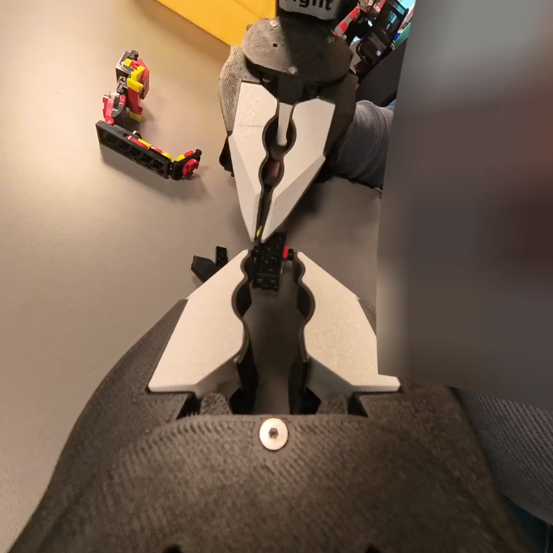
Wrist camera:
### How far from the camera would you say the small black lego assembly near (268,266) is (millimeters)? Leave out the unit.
137

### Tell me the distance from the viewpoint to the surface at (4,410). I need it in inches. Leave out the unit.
4

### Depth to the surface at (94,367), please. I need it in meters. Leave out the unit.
0.11

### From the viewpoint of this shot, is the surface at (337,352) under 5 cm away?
No.

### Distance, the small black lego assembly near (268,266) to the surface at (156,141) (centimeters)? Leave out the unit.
16

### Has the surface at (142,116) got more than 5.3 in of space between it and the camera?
Yes.

